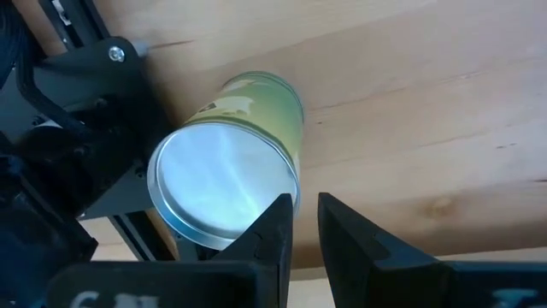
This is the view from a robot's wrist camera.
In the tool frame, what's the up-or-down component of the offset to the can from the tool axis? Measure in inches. up 0.5 inches
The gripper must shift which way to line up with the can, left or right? left
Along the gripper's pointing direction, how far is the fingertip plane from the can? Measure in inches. 0.6 inches
